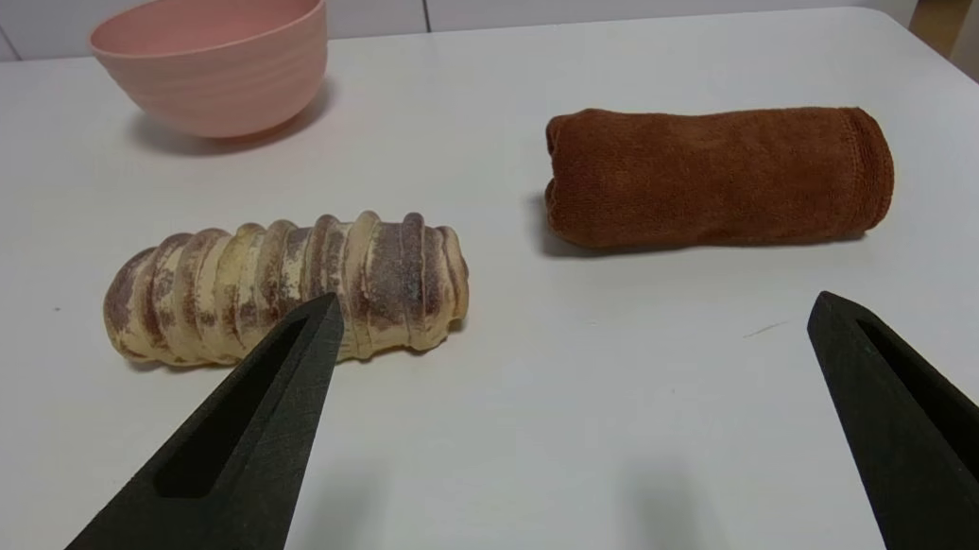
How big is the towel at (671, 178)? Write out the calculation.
True size ≈ 15.2 cm
Edge pixels: (552, 179), (892, 177)
Size in pixels = √((892 − 552)² + (179 − 177)²) = 340 px
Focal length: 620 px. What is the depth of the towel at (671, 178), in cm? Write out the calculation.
Distance = focal length × true size / size in pixels = 620 × 15.2 / 340 = 27.7 cm
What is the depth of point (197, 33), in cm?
45.4
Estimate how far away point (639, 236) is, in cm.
28.9
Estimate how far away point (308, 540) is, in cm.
20.3
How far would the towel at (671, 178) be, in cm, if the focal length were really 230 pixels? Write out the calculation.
Distance = focal length × true size / size in pixels = 230 × 15.2 / 340 = 10.3 cm
